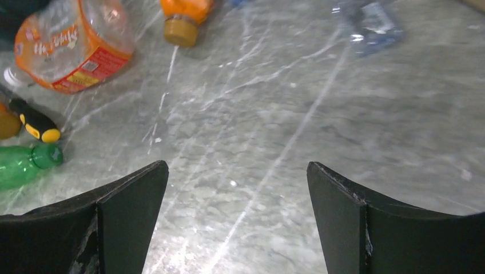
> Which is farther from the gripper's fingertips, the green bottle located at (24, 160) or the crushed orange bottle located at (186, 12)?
The green bottle.
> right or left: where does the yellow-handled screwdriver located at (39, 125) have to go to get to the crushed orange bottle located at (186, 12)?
Right.
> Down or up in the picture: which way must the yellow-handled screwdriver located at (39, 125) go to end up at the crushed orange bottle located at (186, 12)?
Up.
